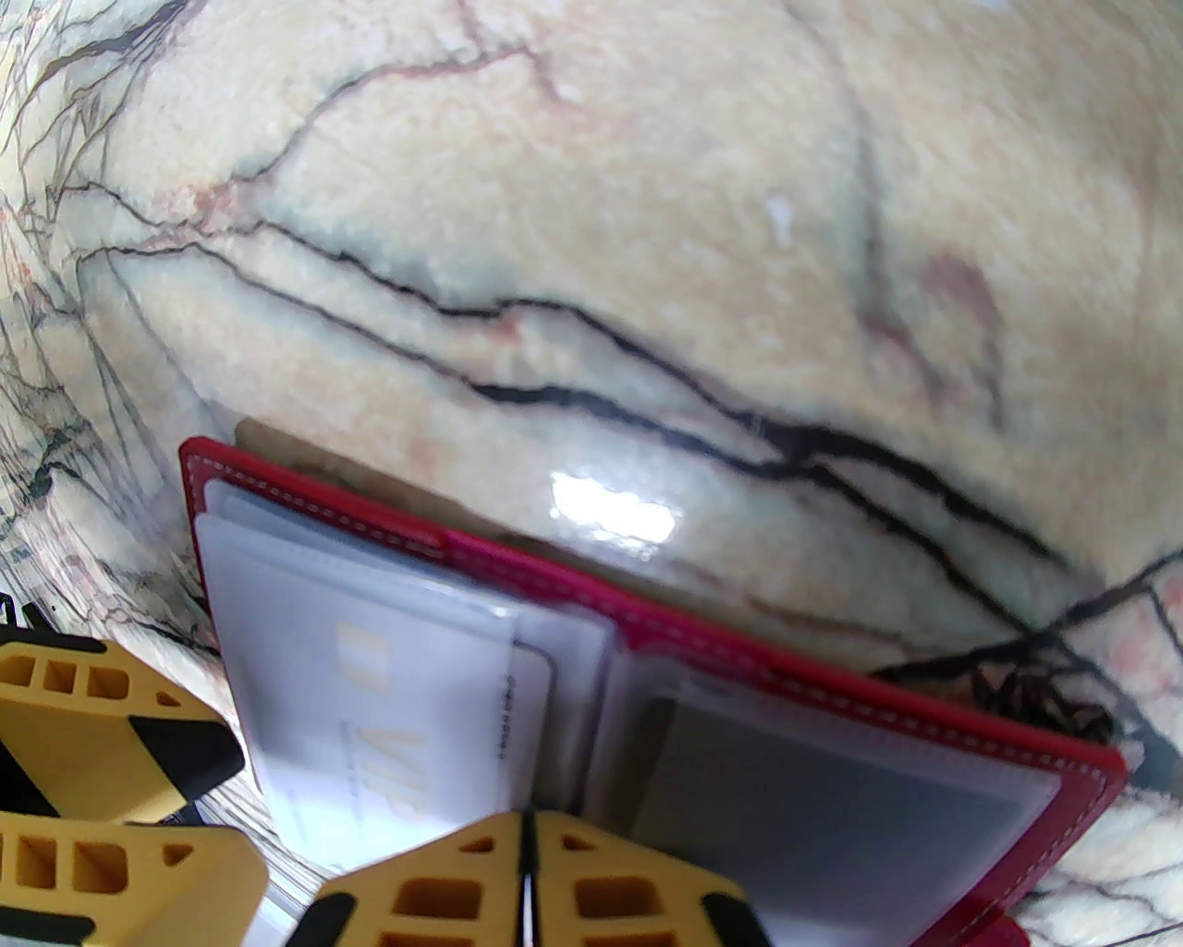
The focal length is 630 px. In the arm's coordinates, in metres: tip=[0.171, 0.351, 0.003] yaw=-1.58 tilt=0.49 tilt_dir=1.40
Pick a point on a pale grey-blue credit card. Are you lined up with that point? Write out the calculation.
Pale grey-blue credit card: pixel (370, 712)
Where the gripper would land: (552, 780)
Offset right in the image ≈ -0.026 m
Offset up in the image ≈ 0.014 m
Image right, in the arm's axes = (cos(yaw), sin(yaw)) = (cos(-1.58), sin(-1.58)) = (-0.009, -1.000)
Image up, in the arm's axes = (-sin(yaw), cos(yaw)) = (1.000, -0.009)
Move = offset right × image right + offset up × image up = -0.026 × (-0.009, -1.000) + 0.014 × (1.000, -0.009) = (0.014, 0.026) m
Target = tip + move = (0.171, 0.351) + (0.014, 0.026) = (0.185, 0.377) m
Distance to move = √(0.014² + 0.026²) = 0.030 m
Lined up (within 0.02 m)? 0.030 ≥ 0.02, so no
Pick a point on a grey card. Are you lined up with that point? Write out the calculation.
Grey card: pixel (813, 796)
Where the gripper would land: (552, 780)
Offset right in the image ≈ 0.038 m
Offset up in the image ≈ 0.021 m, ignoring height (the point only appears below the landing spot because of the viewpoint)
Image right, in the arm's axes = (cos(yaw), sin(yaw)) = (cos(-1.58), sin(-1.58)) = (-0.009, -1.000)
Image up, in the arm's axes = (-sin(yaw), cos(yaw)) = (1.000, -0.009)
Move = offset right × image right + offset up × image up = 0.038 × (-0.009, -1.000) + 0.021 × (1.000, -0.009) = (0.021, -0.038) m
Target = tip + move = (0.171, 0.351) + (0.021, -0.038) = (0.192, 0.313) m
Distance to move = √(0.021² + (-0.038)²) = 0.043 m
Lined up (within 0.02 m)? 0.043 ≥ 0.02, so no
